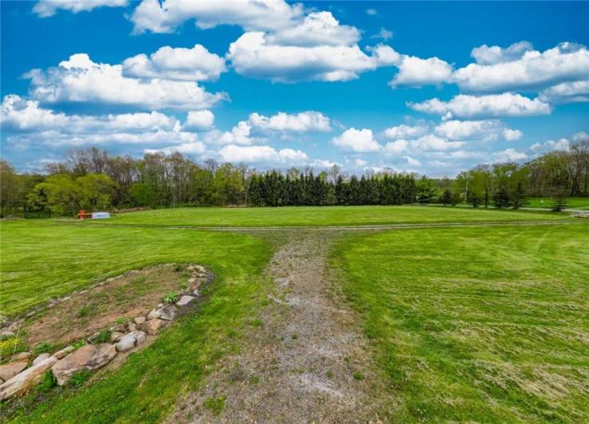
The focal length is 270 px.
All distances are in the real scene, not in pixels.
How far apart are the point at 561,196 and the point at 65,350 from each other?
199 ft

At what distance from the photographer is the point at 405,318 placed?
7.70m

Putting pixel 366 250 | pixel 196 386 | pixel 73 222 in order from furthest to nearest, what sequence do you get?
pixel 73 222 > pixel 366 250 > pixel 196 386

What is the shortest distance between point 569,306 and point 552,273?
13.4 ft

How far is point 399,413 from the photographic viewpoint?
14.9 ft

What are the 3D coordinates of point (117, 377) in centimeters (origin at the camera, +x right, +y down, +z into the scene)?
(-354, 329, 547)

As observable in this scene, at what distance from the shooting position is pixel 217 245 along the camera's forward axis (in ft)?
60.5

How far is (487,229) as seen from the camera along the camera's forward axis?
78.0 ft

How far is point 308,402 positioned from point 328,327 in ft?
8.40

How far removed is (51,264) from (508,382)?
1842 centimetres

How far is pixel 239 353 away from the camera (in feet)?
20.3

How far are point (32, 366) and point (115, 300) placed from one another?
322cm

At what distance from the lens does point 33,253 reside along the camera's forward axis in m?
16.5

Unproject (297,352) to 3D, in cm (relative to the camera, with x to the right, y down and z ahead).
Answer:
(7, 316, 617)

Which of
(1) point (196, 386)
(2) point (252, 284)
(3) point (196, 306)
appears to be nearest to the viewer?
(1) point (196, 386)

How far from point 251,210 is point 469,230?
140 feet

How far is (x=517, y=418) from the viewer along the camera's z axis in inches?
173

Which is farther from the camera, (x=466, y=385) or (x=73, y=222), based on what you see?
(x=73, y=222)

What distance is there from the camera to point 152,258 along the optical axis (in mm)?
14703

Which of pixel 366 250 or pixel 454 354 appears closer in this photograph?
pixel 454 354

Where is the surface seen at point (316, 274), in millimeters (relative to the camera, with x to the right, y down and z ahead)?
(955, 2676, 11695)

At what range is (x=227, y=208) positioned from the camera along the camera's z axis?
6856cm

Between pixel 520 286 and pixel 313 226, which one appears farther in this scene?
pixel 313 226
